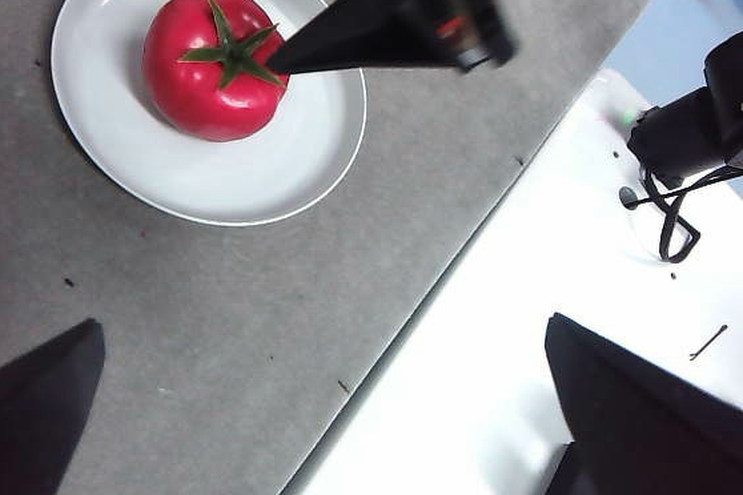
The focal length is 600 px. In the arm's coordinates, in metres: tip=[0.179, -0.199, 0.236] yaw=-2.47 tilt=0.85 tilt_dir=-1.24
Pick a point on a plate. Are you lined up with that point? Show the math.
Plate: pixel (261, 178)
Going straight down, the gripper lands at: (180, 411)
Offset right in the image ≈ 0.034 m
Offset up in the image ≈ 0.131 m
Image right, in the arm's axes = (cos(yaw), sin(yaw)) = (cos(-2.47), sin(-2.47)) = (-0.783, -0.622)
Image up, in the arm's axes = (-sin(yaw), cos(yaw)) = (0.622, -0.783)
Move = offset right × image right + offset up × image up = 0.034 × (-0.783, -0.622) + 0.131 × (0.622, -0.783) = (0.055, -0.124) m
New position = tip + move = (0.179, -0.199) + (0.055, -0.124) = (0.234, -0.323) m
Length of the move = √(0.055² + (-0.124)²) = 0.136 m
Lined up (within 0.02 m)? 0.136 ≥ 0.02, so no
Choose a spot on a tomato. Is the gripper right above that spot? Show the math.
Tomato: pixel (212, 39)
Going straight down, the gripper lands at: (180, 411)
Offset right in the image ≈ -0.011 m, ignoring height (the point only appears right of the landing spot because of the viewpoint)
Offset up in the image ≈ 0.176 m
Image right, in the arm's axes = (cos(yaw), sin(yaw)) = (cos(-2.47), sin(-2.47)) = (-0.783, -0.622)
Image up, in the arm's axes = (-sin(yaw), cos(yaw)) = (0.622, -0.783)
Move = offset right × image right + offset up × image up = -0.011 × (-0.783, -0.622) + 0.176 × (0.622, -0.783) = (0.118, -0.131) m
New position = tip + move = (0.179, -0.199) + (0.118, -0.131) = (0.297, -0.330) m
Length of the move = √(0.118² + (-0.131)²) = 0.176 m
Lined up (within 0.02 m)? 0.176 ≥ 0.02, so no
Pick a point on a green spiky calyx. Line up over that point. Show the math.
Green spiky calyx: pixel (235, 53)
Going straight down, the gripper lands at: (180, 411)
Offset right in the image ≈ 0.002 m
Offset up in the image ≈ 0.171 m
Image right, in the arm's axes = (cos(yaw), sin(yaw)) = (cos(-2.47), sin(-2.47)) = (-0.783, -0.622)
Image up, in the arm's axes = (-sin(yaw), cos(yaw)) = (0.622, -0.783)
Move = offset right × image right + offset up × image up = 0.002 × (-0.783, -0.622) + 0.171 × (0.622, -0.783) = (0.105, -0.135) m
New position = tip + move = (0.179, -0.199) + (0.105, -0.135) = (0.284, -0.334) m
Length of the move = √(0.105² + (-0.135)²) = 0.171 m
Already lined up (within 0.02 m)? 0.171 ≥ 0.02, so no
